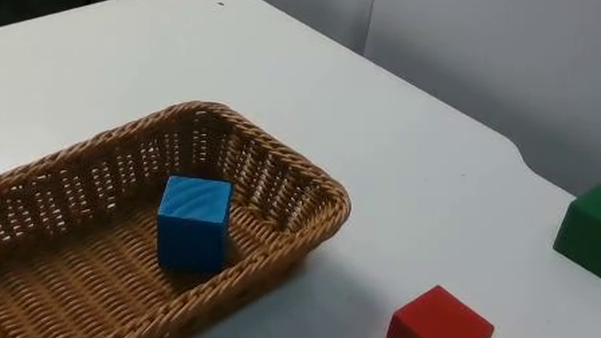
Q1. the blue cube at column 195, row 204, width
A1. Close to 53 mm.

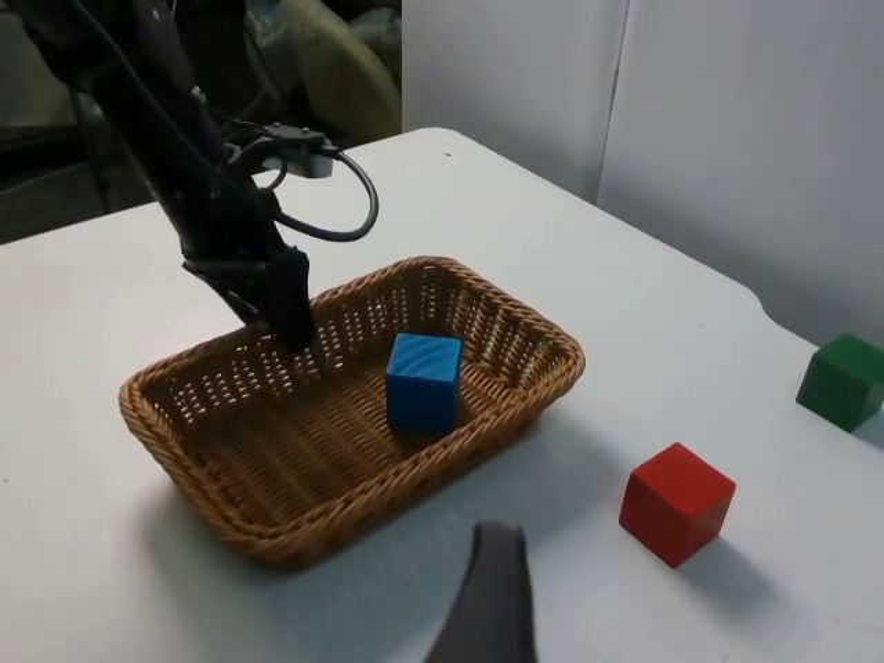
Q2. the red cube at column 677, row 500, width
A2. Close to 73 mm.

